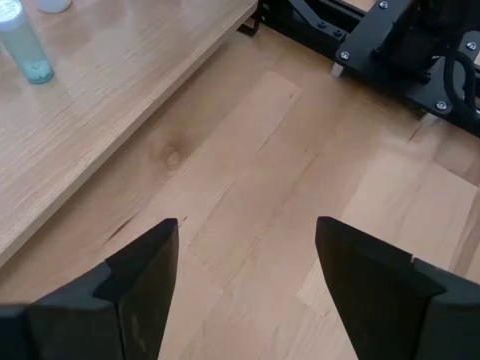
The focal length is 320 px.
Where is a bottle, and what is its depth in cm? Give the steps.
Location: (26, 55)
Endpoints: (7, 49), (33, 31)
Size in the image = sqrt((33 - 7)^2 + (49 - 31)^2) = 32 px
True size ≈ 2.4 cm
Depth = focal length * true size / size in the image = 320 * 2.4 / 32 = 24.0 cm
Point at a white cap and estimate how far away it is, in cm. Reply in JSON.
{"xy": [1, 23], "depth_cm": 21.6}
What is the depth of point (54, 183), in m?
0.232
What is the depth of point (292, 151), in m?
0.310
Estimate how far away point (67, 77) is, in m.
0.276
